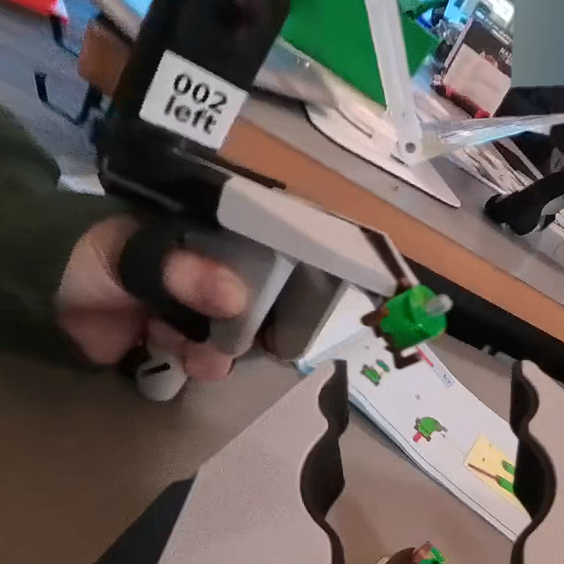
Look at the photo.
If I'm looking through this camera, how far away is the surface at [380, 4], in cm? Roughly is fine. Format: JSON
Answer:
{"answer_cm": 51}
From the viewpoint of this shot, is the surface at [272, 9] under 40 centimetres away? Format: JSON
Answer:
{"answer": true}
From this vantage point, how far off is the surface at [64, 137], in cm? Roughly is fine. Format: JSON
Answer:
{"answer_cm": 210}
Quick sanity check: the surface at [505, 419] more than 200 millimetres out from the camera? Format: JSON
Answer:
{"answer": true}
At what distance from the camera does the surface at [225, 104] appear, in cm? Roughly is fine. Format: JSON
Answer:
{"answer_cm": 29}
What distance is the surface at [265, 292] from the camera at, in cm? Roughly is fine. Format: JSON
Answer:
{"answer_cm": 20}
